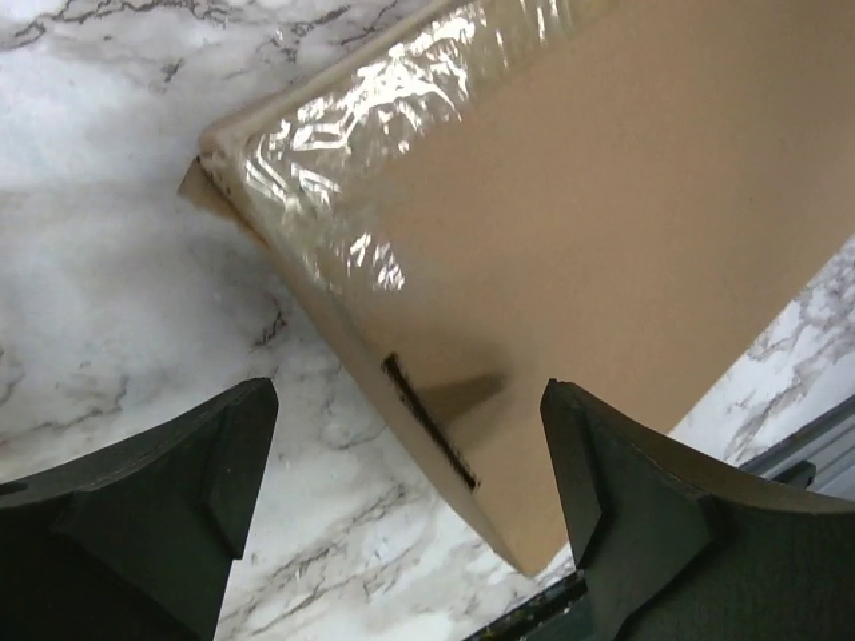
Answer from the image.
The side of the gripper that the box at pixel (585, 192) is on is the right.
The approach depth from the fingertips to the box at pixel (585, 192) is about 5 cm.
